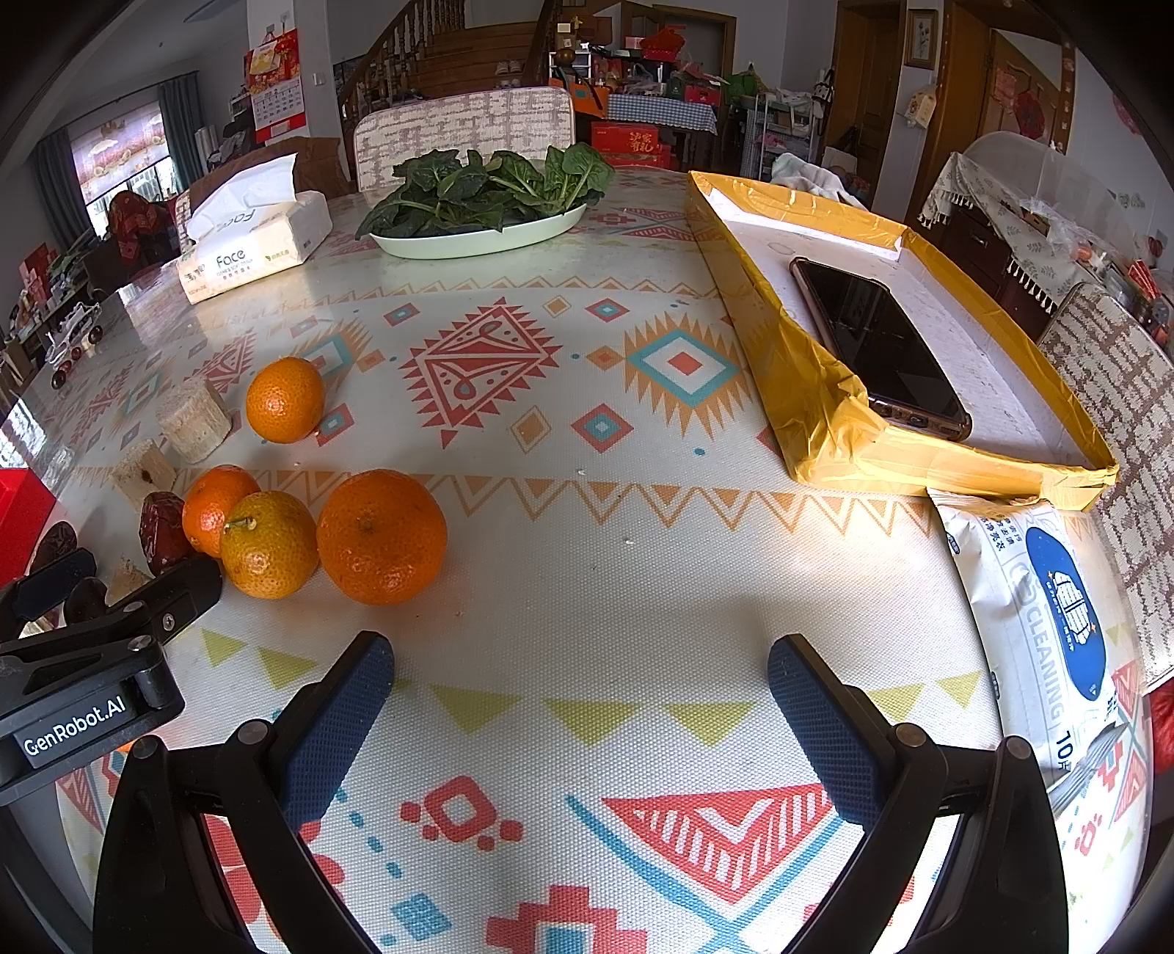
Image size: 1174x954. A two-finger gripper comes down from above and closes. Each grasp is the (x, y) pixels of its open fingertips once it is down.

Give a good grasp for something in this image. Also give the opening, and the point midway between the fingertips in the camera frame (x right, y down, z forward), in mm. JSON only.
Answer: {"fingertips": [[318, 616], [473, 505]], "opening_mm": 59, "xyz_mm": [-54, 16, 123]}

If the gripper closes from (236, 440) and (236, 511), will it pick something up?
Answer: No

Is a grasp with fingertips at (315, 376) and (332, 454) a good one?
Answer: Yes

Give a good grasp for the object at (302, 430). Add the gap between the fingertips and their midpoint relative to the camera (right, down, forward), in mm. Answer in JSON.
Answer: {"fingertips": [[247, 448], [346, 398]], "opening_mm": 51, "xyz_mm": [-119, -35, 160]}

